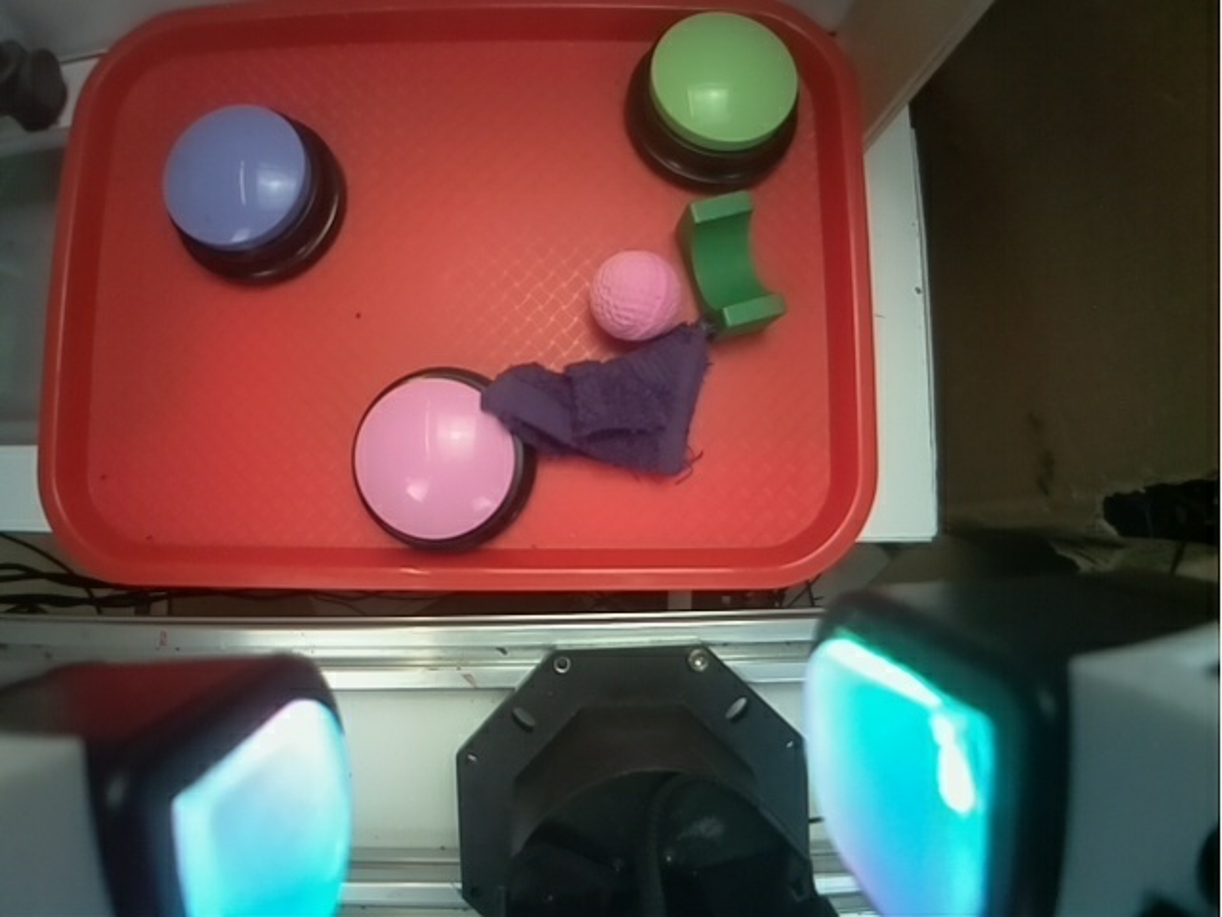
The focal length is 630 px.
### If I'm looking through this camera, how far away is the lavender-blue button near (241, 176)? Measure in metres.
0.287 meters.

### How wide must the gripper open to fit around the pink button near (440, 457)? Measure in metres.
0.068 meters.

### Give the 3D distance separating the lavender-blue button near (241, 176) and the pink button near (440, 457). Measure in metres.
0.165 meters.

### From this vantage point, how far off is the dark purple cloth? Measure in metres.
0.280 meters.

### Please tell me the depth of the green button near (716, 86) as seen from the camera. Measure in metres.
0.290 meters.

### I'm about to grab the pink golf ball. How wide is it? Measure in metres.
0.043 meters.

